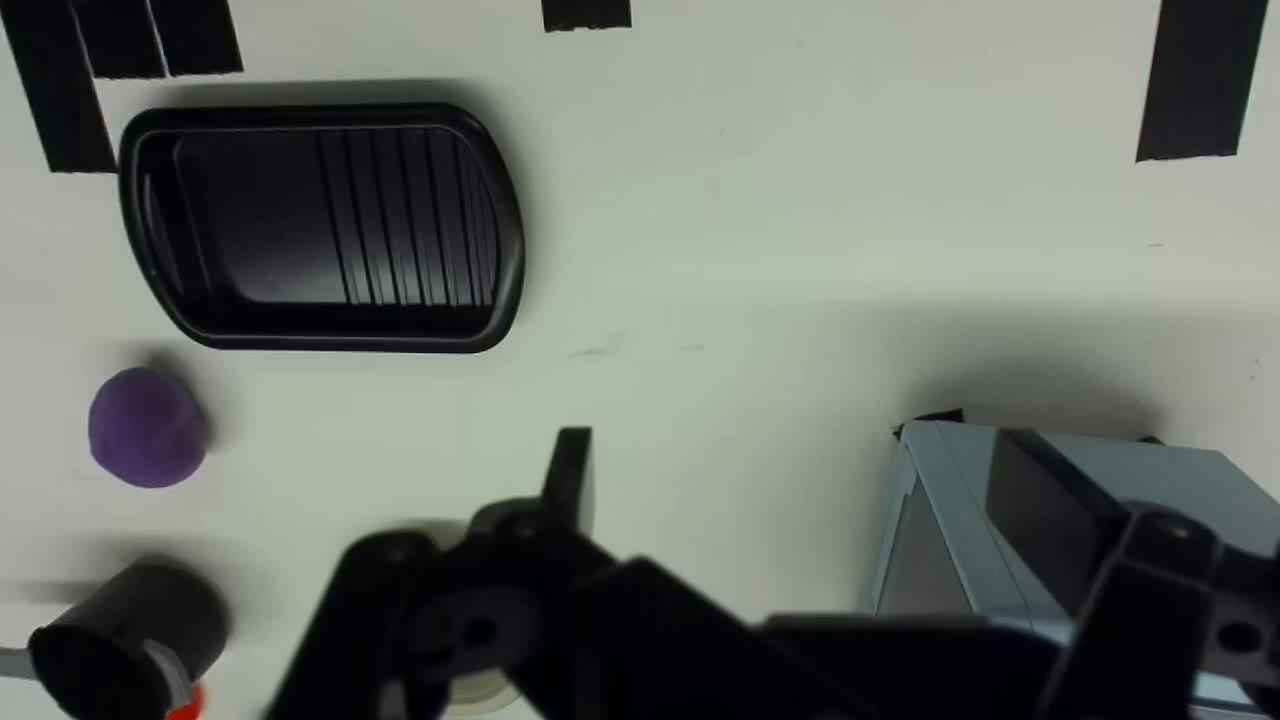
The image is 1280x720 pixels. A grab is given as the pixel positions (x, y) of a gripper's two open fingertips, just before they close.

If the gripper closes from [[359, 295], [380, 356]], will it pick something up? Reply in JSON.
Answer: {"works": true}

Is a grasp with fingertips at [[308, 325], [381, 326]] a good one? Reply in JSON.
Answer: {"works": false, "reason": "too_narrow"}

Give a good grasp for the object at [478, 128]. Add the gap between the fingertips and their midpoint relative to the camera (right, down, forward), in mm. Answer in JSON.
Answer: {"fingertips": [[340, 289], [348, 360]], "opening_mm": 52, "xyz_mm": [-202, -25, 494]}

